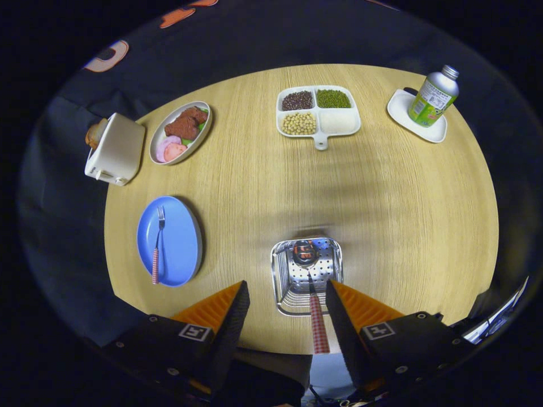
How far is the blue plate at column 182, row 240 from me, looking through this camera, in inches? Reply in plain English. From where the picture was taken, the blue plate at column 182, row 240 is about 13.3in away.
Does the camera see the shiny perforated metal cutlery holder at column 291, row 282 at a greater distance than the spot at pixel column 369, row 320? Yes
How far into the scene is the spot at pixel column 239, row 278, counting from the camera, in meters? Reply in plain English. Along the camera's viewing axis, the spot at pixel column 239, row 278 is 0.298m out.
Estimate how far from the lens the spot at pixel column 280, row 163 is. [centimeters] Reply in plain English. From where the picture was taken, the spot at pixel column 280, row 163 is about 31.8cm away.
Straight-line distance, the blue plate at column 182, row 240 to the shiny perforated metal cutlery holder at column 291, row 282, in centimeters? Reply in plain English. From the blue plate at column 182, row 240 to the shiny perforated metal cutlery holder at column 291, row 282 it is 23.2cm.
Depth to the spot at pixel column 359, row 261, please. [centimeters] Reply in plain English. The spot at pixel column 359, row 261 appears at a camera distance of 24.7cm.
